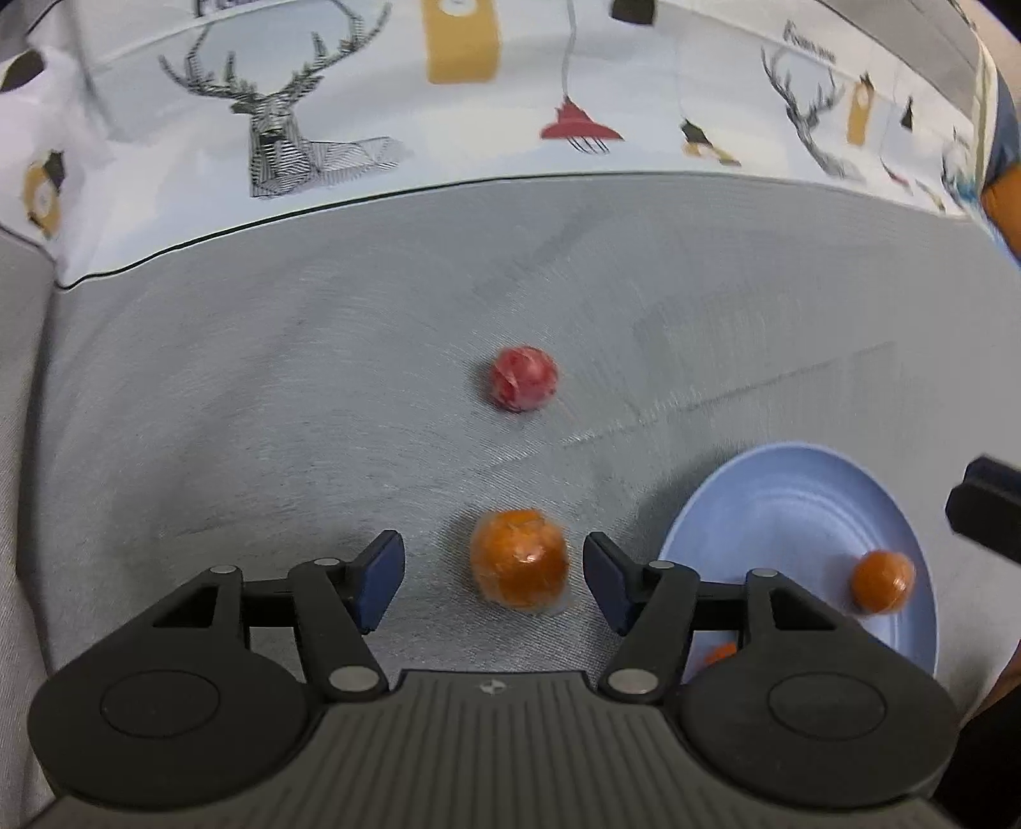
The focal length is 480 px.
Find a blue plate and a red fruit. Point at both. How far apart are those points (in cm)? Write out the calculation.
Blue plate: pixel (785, 503), depth ≈ 21.5 cm
Red fruit: pixel (524, 386), depth ≈ 21.7 cm
Gap in the image plane ≈ 14.9 cm
Depth gap = 21.7 - 21.5 = 0.2 cm
Straight-line distance = √(gap in the image plane² + depth gap²) = √(14.9² + 0.2²) = 14.9 cm
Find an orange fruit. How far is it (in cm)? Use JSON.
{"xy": [883, 581], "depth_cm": 17.7}
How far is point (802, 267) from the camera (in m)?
0.32
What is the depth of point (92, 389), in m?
0.20
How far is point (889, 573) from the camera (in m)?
0.18
